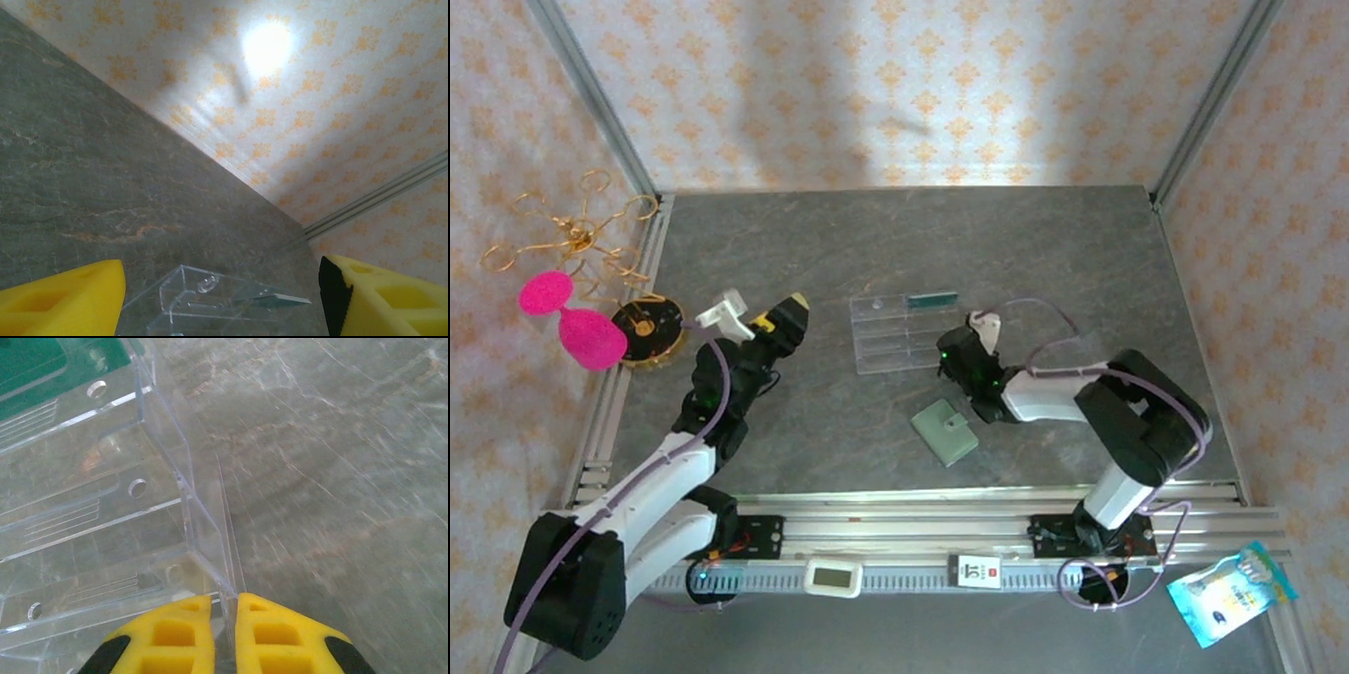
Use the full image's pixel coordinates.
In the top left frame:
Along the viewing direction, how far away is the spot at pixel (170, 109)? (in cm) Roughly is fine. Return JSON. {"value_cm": 57}
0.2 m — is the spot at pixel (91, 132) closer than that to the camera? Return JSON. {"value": false}
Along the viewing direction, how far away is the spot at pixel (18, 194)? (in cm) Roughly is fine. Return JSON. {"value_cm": 26}
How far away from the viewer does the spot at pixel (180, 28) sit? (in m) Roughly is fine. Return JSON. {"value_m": 0.47}
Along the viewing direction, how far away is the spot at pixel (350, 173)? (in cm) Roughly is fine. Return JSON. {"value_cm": 79}
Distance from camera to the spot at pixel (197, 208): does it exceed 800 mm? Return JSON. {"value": false}
